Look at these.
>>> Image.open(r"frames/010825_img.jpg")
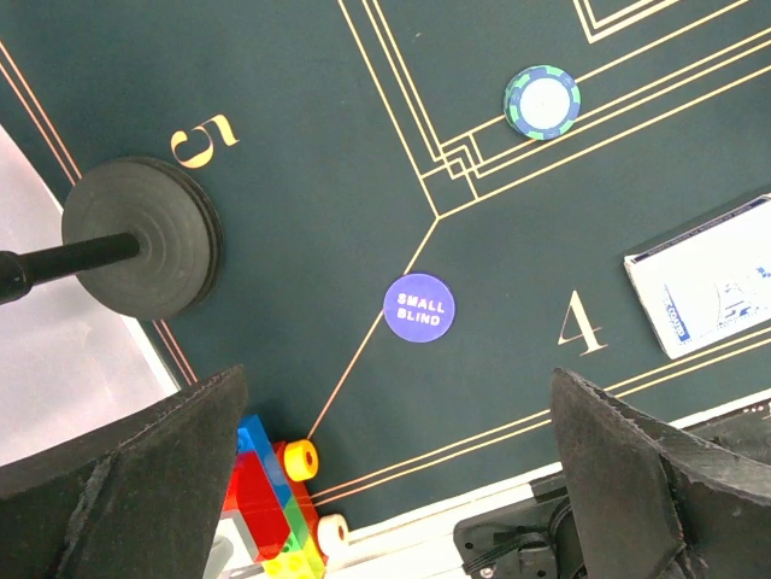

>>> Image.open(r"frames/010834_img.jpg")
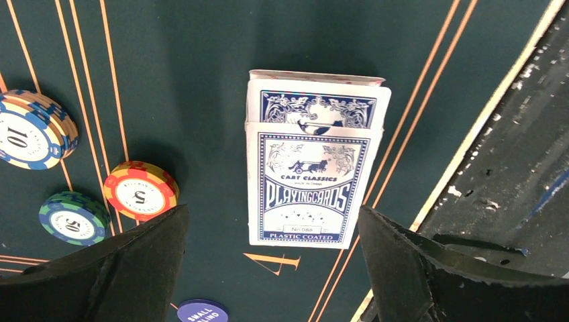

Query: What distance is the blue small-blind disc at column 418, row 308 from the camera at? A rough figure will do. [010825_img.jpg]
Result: About 14 inches from the camera.
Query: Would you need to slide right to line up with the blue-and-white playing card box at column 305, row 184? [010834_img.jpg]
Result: yes
